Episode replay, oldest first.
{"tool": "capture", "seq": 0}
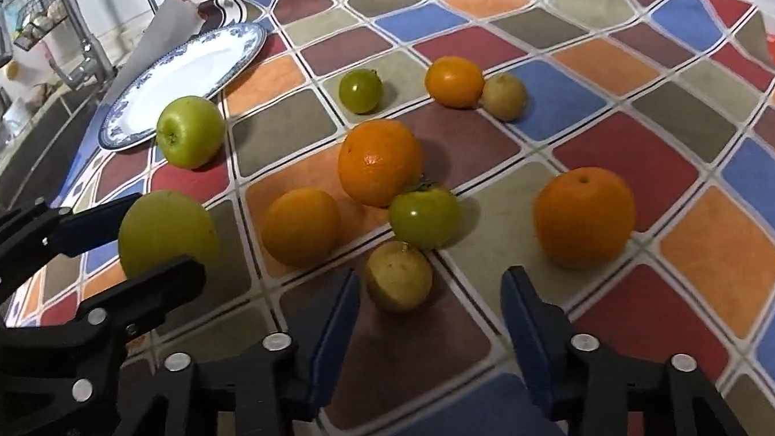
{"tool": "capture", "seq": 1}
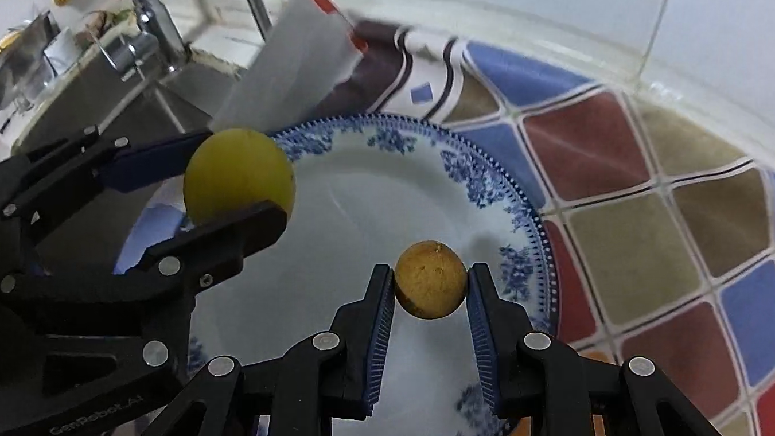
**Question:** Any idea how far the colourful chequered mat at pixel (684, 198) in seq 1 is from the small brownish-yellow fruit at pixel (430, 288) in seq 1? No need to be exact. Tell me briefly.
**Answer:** It's about 0.17 metres.

